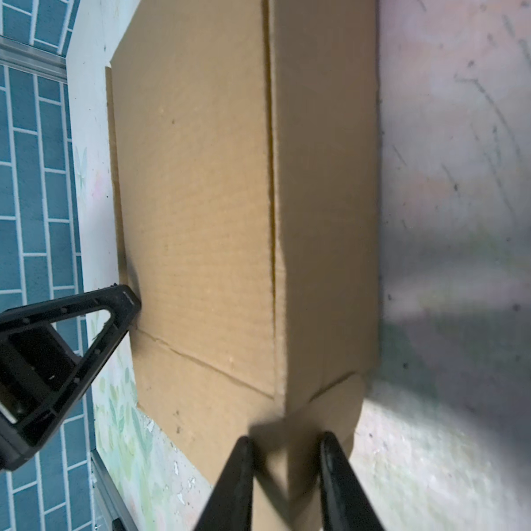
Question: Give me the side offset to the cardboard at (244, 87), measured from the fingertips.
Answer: 0.9 cm to the left

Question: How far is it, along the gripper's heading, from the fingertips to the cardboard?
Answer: approximately 3.8 cm

